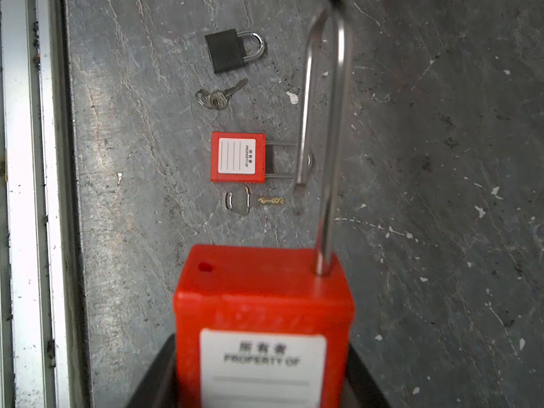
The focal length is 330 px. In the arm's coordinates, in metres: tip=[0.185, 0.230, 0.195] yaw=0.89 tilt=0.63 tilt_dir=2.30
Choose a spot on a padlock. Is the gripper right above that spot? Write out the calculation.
Padlock: at (265, 306)
Where the gripper would land: (252, 350)
Offset right in the picture ≈ 0.000 m
Offset up in the picture ≈ 0.018 m
Picture right, in the arm's axes = (cos(yaw), sin(yaw)) = (cos(0.89), sin(0.89)) = (0.629, 0.777)
Picture up, in the arm's axes = (-sin(yaw), cos(yaw)) = (-0.777, 0.629)
Move = offset right × picture right + offset up × picture up = 0.000 × (0.629, 0.777) + 0.018 × (-0.777, 0.629) = (-0.014, 0.011) m
New position = tip + move = (0.185, 0.230) + (-0.014, 0.011) = (0.171, 0.241) m
Length of the move = √((-0.014)² + 0.011²) = 0.018 m
Lined up (within 0.02 m)? 0.018 < 0.02, so yes
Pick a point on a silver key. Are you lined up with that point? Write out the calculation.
Silver key: at (216, 100)
Where the gripper would land: (252, 350)
Offset right in the picture ≈ -0.011 m
Offset up in the picture ≈ 0.130 m
Picture right, in the arm's axes = (cos(yaw), sin(yaw)) = (cos(0.89), sin(0.89)) = (0.629, 0.777)
Picture up, in the arm's axes = (-sin(yaw), cos(yaw)) = (-0.777, 0.629)
Move = offset right × picture right + offset up × picture up = -0.011 × (0.629, 0.777) + 0.130 × (-0.777, 0.629) = (-0.108, 0.073) m
New position = tip + move = (0.185, 0.230) + (-0.108, 0.073) = (0.077, 0.303) m
Length of the move = √((-0.108)² + 0.073²) = 0.130 m
Lined up (within 0.02 m)? 0.130 ≥ 0.02, so no
